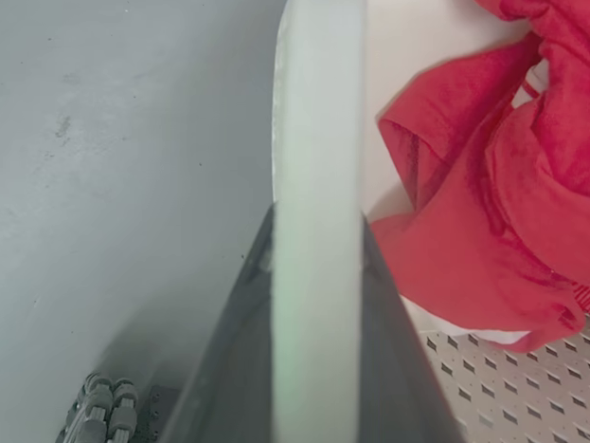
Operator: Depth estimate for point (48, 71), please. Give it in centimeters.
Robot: Approx. 39.9 cm.
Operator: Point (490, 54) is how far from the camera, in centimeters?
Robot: Approx. 26.0 cm.
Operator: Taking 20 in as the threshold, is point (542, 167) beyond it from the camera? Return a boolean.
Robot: False
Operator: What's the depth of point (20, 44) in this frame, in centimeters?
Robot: Approx. 39.2 cm.
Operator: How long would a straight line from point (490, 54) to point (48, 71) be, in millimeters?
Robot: Approx. 355 mm.
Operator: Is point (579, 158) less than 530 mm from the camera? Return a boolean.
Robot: True
